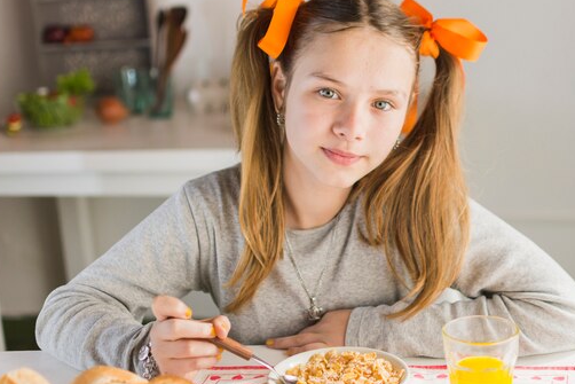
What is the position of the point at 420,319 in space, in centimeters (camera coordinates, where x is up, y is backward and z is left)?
(-17, -125, -18)

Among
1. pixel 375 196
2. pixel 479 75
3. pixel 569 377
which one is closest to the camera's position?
pixel 569 377

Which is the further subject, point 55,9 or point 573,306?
point 55,9

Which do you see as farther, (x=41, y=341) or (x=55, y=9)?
(x=55, y=9)

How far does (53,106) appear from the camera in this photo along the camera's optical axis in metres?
2.50

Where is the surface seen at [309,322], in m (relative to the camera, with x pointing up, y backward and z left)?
(-0.19, -1.39, -0.03)

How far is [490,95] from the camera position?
254 centimetres

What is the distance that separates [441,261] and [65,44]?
1.73 metres

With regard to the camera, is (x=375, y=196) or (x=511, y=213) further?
(x=511, y=213)

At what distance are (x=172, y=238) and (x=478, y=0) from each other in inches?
55.2

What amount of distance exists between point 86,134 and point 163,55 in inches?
15.2

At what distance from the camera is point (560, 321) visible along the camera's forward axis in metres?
1.20

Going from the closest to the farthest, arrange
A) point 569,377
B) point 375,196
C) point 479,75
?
point 569,377 < point 375,196 < point 479,75

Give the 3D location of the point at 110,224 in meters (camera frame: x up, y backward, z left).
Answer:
(-0.10, -2.92, 0.55)

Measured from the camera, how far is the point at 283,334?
139 centimetres

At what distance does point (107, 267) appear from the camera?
1.37m

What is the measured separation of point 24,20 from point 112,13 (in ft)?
0.92

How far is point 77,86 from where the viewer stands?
8.60 feet

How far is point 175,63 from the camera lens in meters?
2.73

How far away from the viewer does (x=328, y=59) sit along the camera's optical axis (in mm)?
1286

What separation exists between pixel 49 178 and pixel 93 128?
25cm

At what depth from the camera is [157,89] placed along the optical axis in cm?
264

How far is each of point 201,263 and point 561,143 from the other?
4.62 ft
